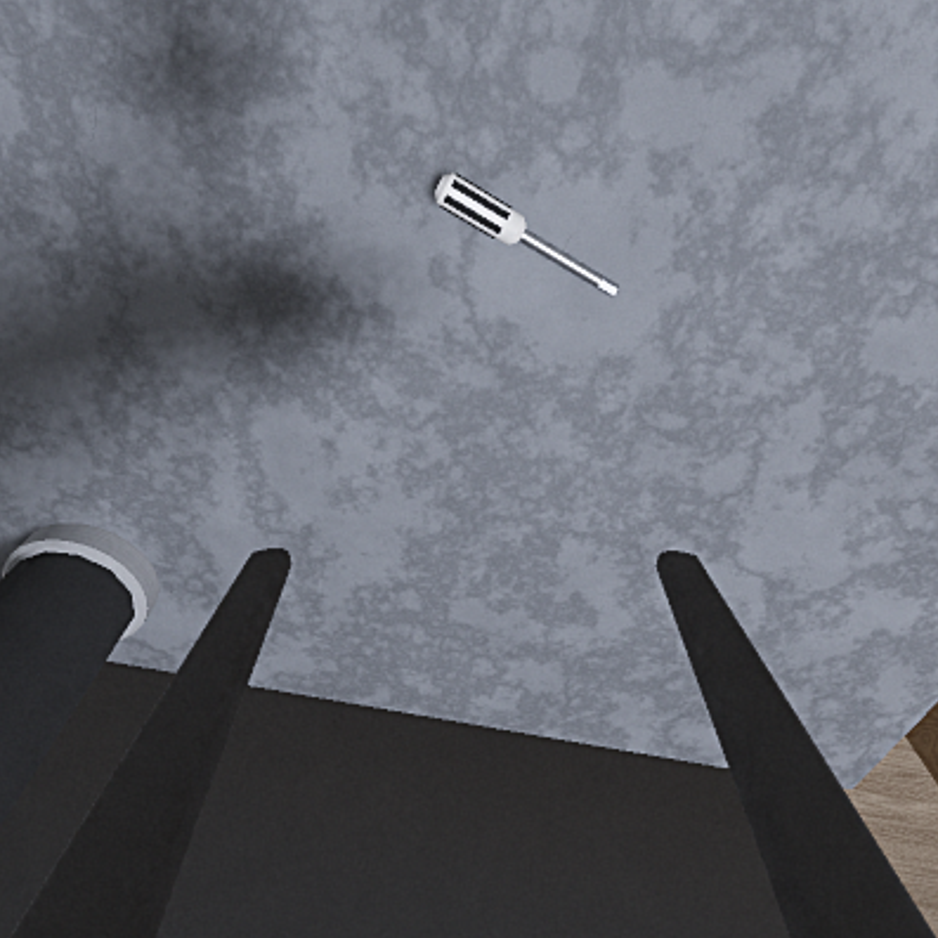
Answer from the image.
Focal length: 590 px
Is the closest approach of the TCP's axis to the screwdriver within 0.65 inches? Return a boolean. False
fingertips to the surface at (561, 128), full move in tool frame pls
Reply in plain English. The gripper-frame move from the fingertips to the surface at (561, 128) is 1.5 inches to the right, 2.4 inches up and 8.3 inches forward.
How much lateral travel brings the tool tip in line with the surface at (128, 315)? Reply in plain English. Lining my fingers up with the surface at (128, 315) takes a sideways move of 7.1 inches to the left.
